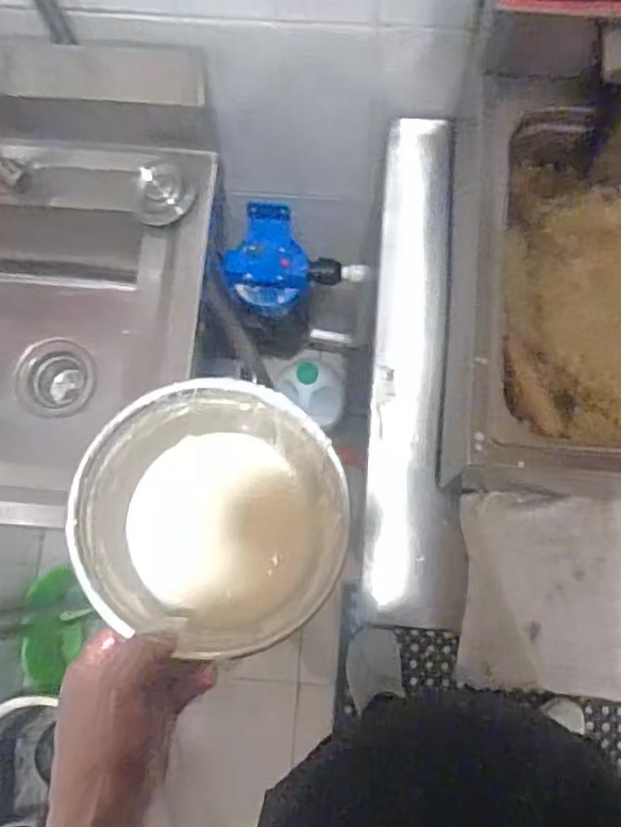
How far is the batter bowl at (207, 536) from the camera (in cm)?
50.9
